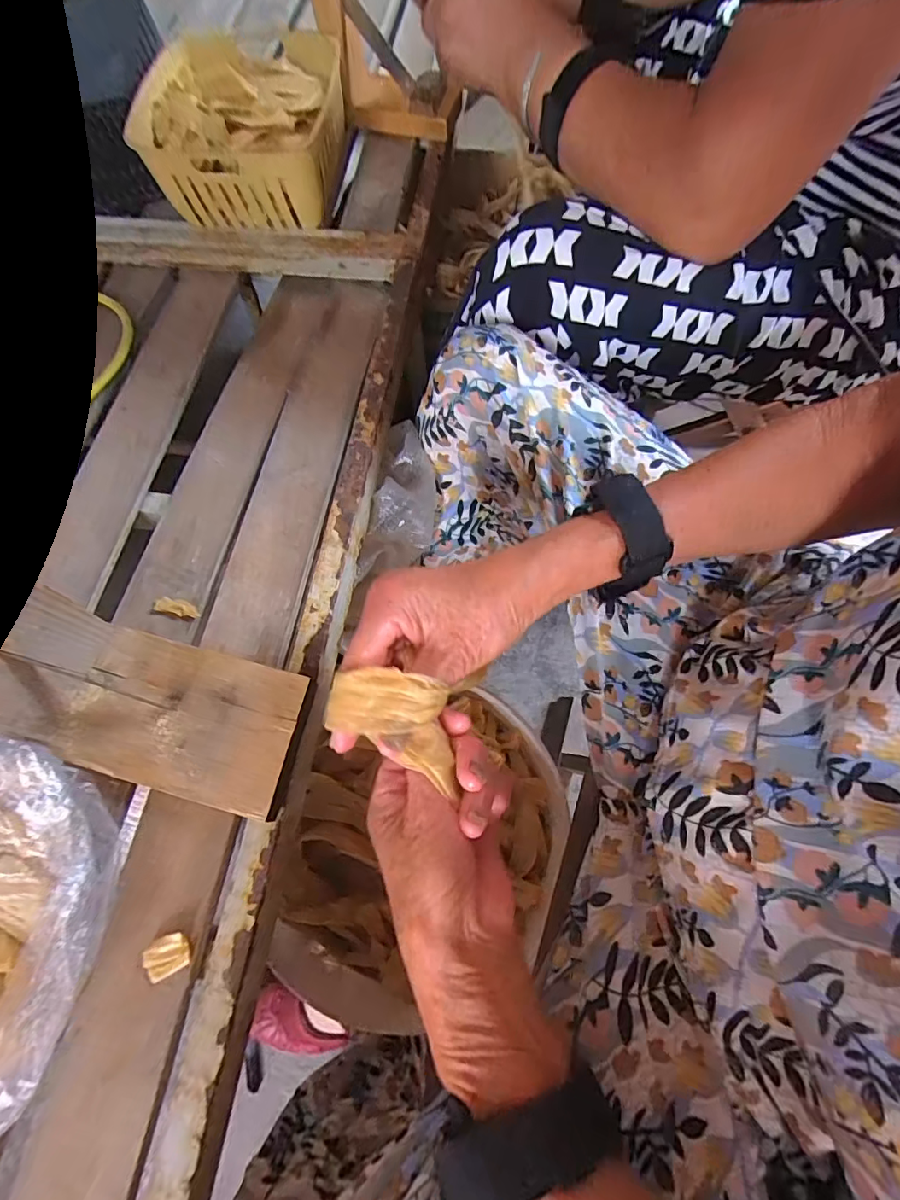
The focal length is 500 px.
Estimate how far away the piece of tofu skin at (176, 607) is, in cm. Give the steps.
Edges: (153, 603), (199, 615)
Physical size ≈ 3.4 cm
Size in pixels = √((199 − 153)² + (615 − 603)²) = 48 px
Distance from the camera = focal length × physical size ÷ size in pixels = 500 × 3.4 ÷ 48 = 35.4 cm
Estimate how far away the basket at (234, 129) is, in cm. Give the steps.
Edges: (123, 130), (346, 129)
Physical size ≈ 22.2 cm
Size in pixels = √((346 − 123)² + (130 − 129)²) = 223 px
Distance from the camera = focal length × physical size ÷ size in pixels = 500 × 22.2 ÷ 223 = 49.8 cm
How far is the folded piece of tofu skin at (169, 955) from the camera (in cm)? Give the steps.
Edges: (142, 970), (189, 943)
Physical size ≈ 2.9 cm
Size in pixels = √((189 − 142)² + (970 − 943)²) = 54 px
Distance from the camera = focal length × physical size ÷ size in pixels = 500 × 2.9 ÷ 54 = 26.9 cm
